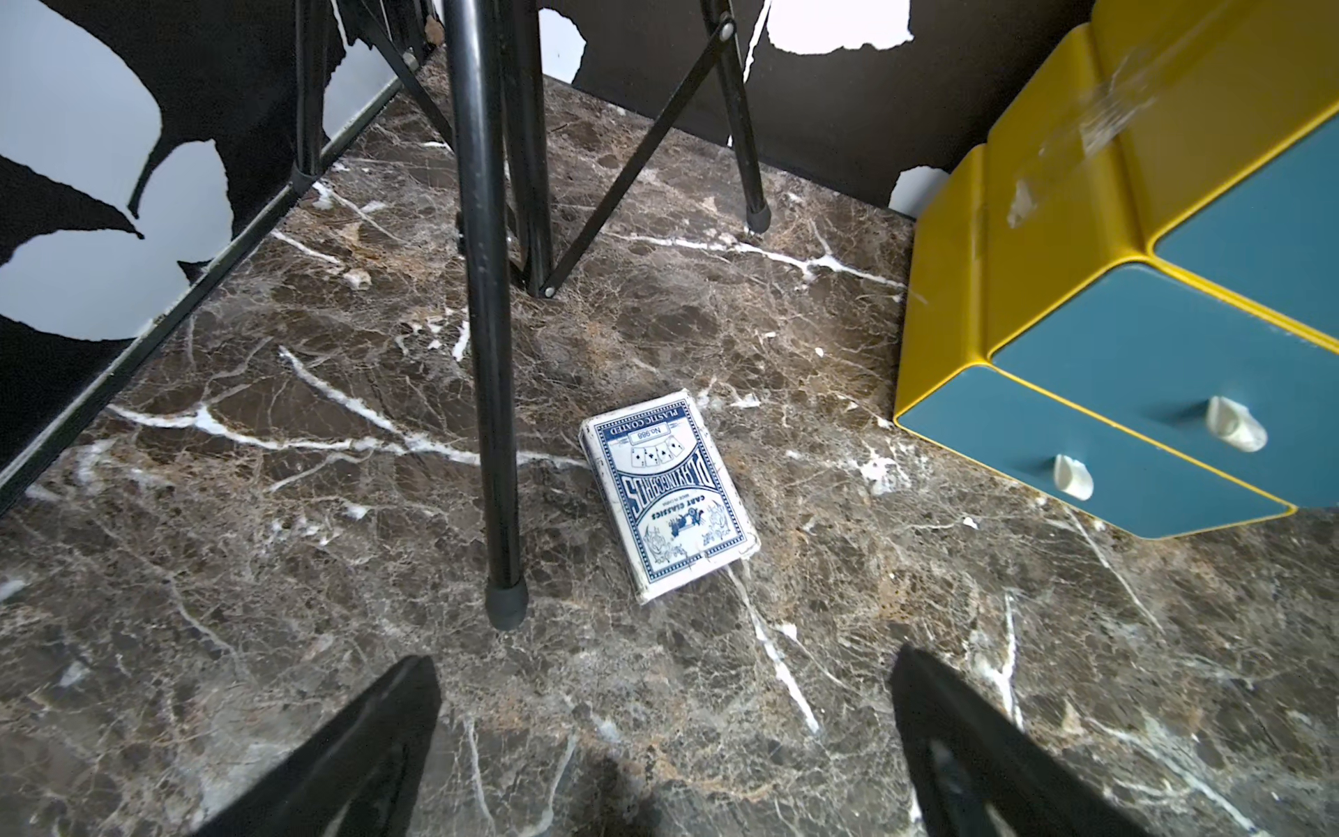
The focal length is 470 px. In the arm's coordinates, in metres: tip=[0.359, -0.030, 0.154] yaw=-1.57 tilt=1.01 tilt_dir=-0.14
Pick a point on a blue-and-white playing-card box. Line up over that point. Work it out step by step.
Blue-and-white playing-card box: at (681, 518)
Where the gripper would land: (593, 686)
Gap right in the image ≈ 0.037 m
Gap up in the image ≈ 0.070 m
Image right, in the arm's axes = (cos(yaw), sin(yaw)) = (cos(-1.57), sin(-1.57)) = (0.001, -1.000)
Image up, in the arm's axes = (-sin(yaw), cos(yaw)) = (1.000, 0.001)
Move = gap right · image right + gap up · image up = 0.037 · (0.001, -1.000) + 0.070 · (1.000, 0.001) = (0.070, -0.037) m
New position = tip + move = (0.359, -0.030) + (0.070, -0.037) = (0.429, -0.067) m
Length of the move = √(0.070² + (-0.037)²) = 0.079 m
Already lined up (within 0.02 m)? 0.079 ≥ 0.02, so no
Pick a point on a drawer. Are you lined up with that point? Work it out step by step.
Drawer: at (983, 413)
Where the gripper would land: (593, 686)
Gap right in the image ≈ 0.214 m
Gap up in the image ≈ 0.130 m
Image right, in the arm's axes = (cos(yaw), sin(yaw)) = (cos(-1.57), sin(-1.57)) = (0.001, -1.000)
Image up, in the arm's axes = (-sin(yaw), cos(yaw)) = (1.000, 0.001)
Move = gap right · image right + gap up · image up = 0.214 · (0.001, -1.000) + 0.130 · (1.000, 0.001) = (0.130, -0.214) m
New position = tip + move = (0.359, -0.030) + (0.130, -0.214) = (0.489, -0.244) m
Length of the move = √(0.130² + (-0.214)²) = 0.250 m
Lined up (within 0.02 m)? 0.250 ≥ 0.02, so no
